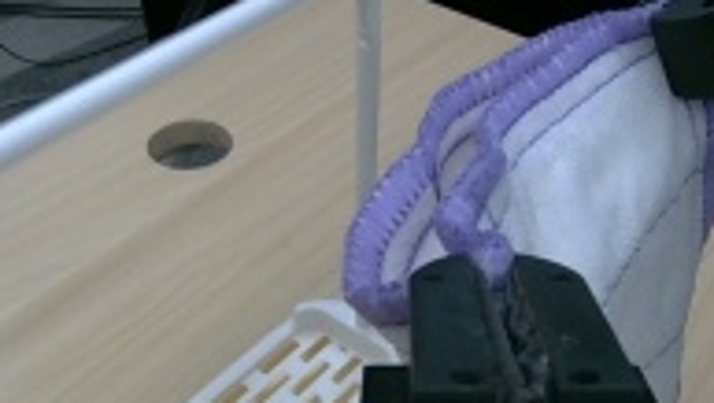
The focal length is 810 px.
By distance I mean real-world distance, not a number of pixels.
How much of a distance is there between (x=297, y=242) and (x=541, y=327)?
341mm

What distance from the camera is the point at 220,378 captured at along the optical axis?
337mm

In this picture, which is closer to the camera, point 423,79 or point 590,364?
point 590,364

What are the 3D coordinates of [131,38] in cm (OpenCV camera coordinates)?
(-47.1, -34.1, 177.2)

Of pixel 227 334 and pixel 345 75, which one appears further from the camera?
pixel 345 75

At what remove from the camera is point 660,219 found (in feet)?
0.52

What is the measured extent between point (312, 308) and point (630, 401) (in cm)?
28.8

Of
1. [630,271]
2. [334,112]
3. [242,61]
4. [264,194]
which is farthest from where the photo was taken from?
[242,61]

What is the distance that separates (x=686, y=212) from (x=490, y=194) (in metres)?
0.06

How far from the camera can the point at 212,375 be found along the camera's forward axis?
0.36m

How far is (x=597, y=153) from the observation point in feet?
0.51

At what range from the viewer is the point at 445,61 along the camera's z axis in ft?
1.86

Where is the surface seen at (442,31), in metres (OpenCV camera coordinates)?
(0.064, -0.125, 0.601)

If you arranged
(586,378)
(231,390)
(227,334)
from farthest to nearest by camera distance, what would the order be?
(227,334) > (231,390) > (586,378)

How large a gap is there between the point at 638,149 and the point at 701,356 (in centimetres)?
24.8

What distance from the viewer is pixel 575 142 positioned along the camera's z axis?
15.4cm

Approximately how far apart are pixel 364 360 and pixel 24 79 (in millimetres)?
1479

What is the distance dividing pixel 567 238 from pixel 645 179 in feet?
0.10

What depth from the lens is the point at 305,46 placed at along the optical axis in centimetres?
57.9

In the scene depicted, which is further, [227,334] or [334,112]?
[334,112]

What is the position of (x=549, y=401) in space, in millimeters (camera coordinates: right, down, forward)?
(19, 19, 76)

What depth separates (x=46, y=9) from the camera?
6.083ft

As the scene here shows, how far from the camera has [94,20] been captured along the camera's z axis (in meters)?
1.82
